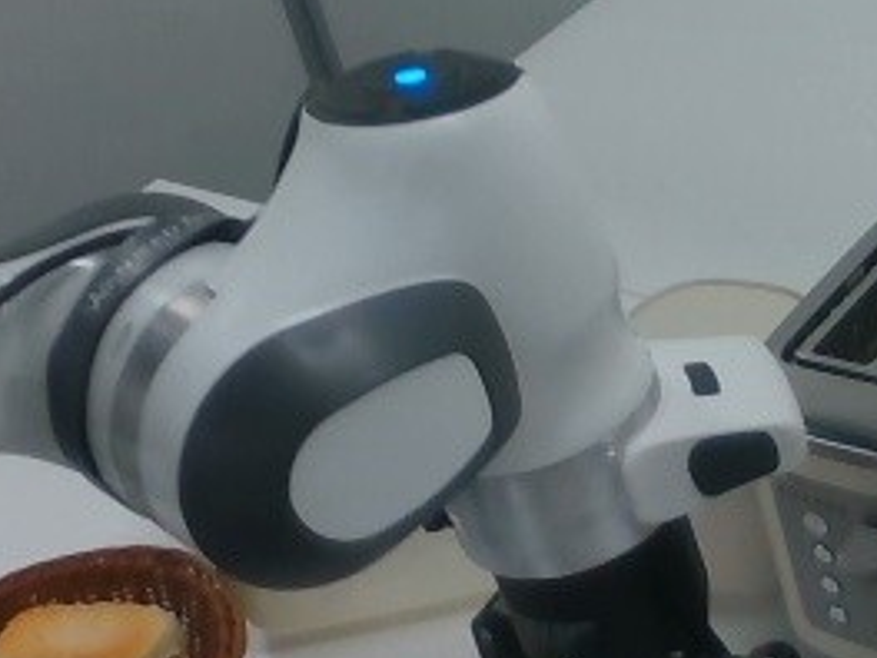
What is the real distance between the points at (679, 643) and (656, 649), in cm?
1.0
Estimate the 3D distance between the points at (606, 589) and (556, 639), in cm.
3.1
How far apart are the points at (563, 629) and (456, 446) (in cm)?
12.5
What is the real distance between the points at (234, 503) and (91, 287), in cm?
10.5
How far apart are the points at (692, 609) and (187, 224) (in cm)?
22.6
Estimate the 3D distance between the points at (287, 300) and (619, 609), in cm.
18.5
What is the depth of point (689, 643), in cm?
73.3
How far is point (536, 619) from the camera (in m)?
0.718
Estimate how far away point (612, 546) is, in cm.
69.0
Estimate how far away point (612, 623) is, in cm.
71.2
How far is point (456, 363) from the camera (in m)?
0.610
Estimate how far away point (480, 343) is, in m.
0.621
